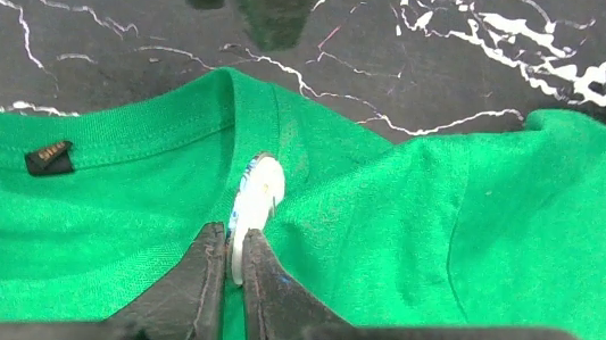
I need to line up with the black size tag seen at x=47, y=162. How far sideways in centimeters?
Left 7.4 cm
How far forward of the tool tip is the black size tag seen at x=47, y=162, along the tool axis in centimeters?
Around 4.7 cm
